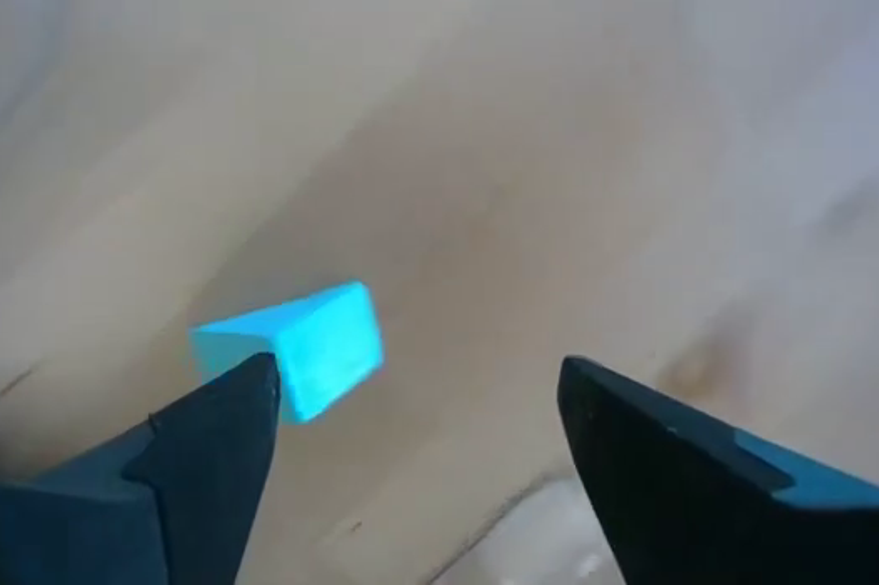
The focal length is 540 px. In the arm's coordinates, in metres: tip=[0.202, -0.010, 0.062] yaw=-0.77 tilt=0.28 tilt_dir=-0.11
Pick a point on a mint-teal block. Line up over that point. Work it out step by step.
Mint-teal block: pixel (319, 332)
Where the gripper would land: (359, 322)
Gap right in the image ≈ -0.013 m
Gap up in the image ≈ -0.001 m
Image right, in the arm's axes = (cos(yaw), sin(yaw)) = (cos(-0.77), sin(-0.77)) = (0.718, -0.696)
Image up, in the arm's axes = (-sin(yaw), cos(yaw)) = (0.696, 0.718)
Move = gap right × image right + gap up × image up = -0.013 × (0.718, -0.696) + (-0.001) × (0.696, 0.718) = (-0.010, 0.008) m
Goal = tip + move = (0.202, -0.010) + (-0.010, 0.008) = (0.192, -0.002) m
Length of the move = √((-0.010)² + 0.008²) = 0.013 m
Lined up before the move (within 0.02 m)? 0.013 < 0.02, so yes
